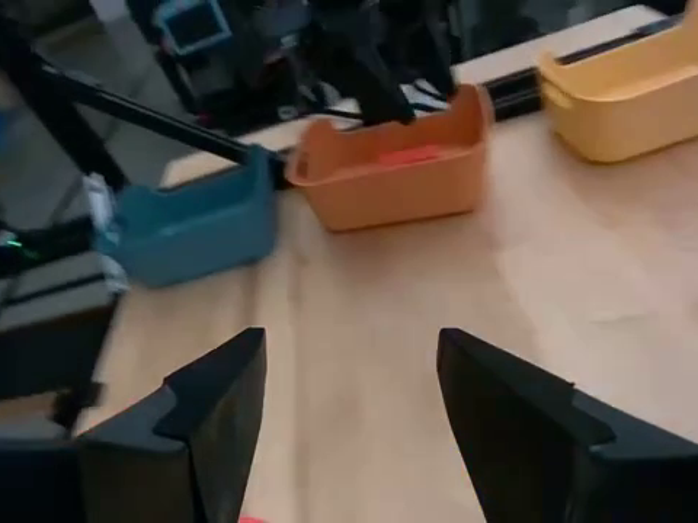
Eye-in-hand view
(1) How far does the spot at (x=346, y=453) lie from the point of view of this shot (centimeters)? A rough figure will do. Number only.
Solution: 34
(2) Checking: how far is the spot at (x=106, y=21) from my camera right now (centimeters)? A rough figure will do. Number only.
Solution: 484
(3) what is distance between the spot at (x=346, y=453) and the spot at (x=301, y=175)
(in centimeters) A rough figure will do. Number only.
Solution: 29
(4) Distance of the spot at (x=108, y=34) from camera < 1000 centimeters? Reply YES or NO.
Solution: YES
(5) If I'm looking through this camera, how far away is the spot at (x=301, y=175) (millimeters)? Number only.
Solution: 511
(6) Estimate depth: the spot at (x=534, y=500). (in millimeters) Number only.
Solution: 71
